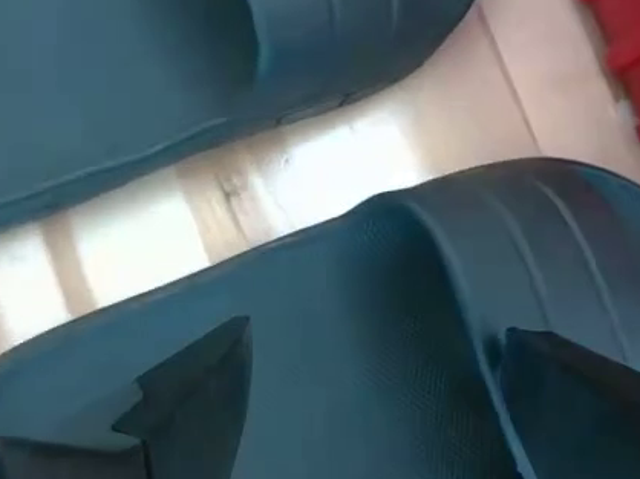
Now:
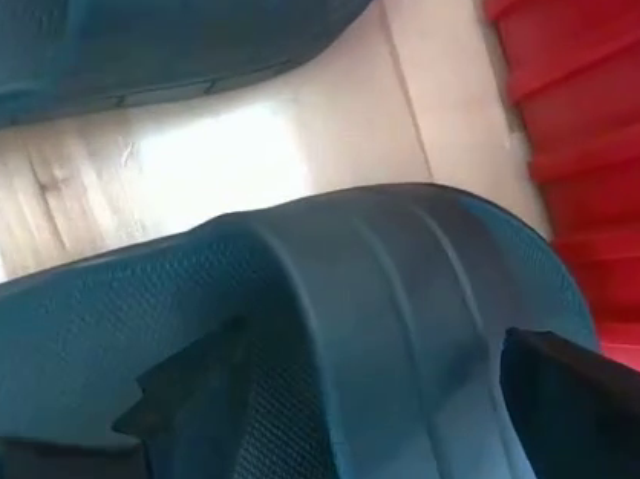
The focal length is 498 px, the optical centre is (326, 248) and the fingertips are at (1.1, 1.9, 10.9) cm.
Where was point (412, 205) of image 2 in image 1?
[526, 173]
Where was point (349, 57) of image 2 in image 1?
[455, 56]
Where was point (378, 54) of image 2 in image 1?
[480, 49]
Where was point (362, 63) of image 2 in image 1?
[466, 60]
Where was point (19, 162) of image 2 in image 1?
[208, 177]
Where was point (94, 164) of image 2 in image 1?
[260, 172]
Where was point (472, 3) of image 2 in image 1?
out of view
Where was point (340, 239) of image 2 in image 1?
[474, 207]
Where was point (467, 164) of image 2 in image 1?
[574, 138]
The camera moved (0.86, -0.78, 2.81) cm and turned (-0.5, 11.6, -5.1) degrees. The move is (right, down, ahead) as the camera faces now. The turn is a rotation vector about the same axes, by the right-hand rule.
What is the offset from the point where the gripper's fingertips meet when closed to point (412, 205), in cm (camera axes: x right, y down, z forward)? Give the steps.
Match in image 1: (526, 173)
Lens distortion: small
Corrected for the turn = (526, 173) rotated by (0.5, -11.6, 5.1) degrees = (422, 186)
Shift in y = 186 − 205 = -19 px
Pixels from centre = 186 − 248 = -62 px
Depth = (focal length × move down − pixels from centre × move ahead) / shift = (498 × (-0.78) − (-62) × 2.81) / (-19) = (-388.44 − (-174.22)) / (-19) = -214.22 / (-19) = 11.3 cm
Right of the camera = (x − centre x) × depth / focal length = (412 − 326) × 11.3 / 498 = 2.0 cm
Down from the camera = (y − centre y) × depth / focal length = (205 − 248) × 11.3 / 498 = -1.0 cm
From the fingertips = (right, down, depth) − fingertips = (2.0, -1.0, 11.3) − (1.1, 1.9, 10.9) = (0.9, -2.9, 0.4) cm
Between the fingers? no
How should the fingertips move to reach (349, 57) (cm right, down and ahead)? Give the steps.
Match in image 1: (455, 56)
Lens distortion: small
Corrected for the turn = (455, 56) rotated by (0.5, -11.6, 5.1) degrees = (368, 65)
Shift in x = 368 − 349 = 19 px
Pixels from centre = 368 − 326 = 42 px
Depth = (focal length × move right − pixels from centre × move ahead) / shift = (498 × 0.86 − 42 × 2.81) / 19 = (428.28 − 118.02) / 19 = 310.26 / 19 = 16.3 cm
Right of the camera = (x − centre x) × depth / focal length = (349 − 326) × 16.3 / 498 = 0.8 cm
Down from the camera = (y − centre y) × depth / focal length = (57 − 248) × 16.3 / 498 = -6.3 cm
From the fingertips = (right, down, depth) − fingertips = (0.8, -6.3, 16.3) − (1.1, 1.9, 10.9) = (-0.3, -8.2, 5.4) cm
Between the fingers? no
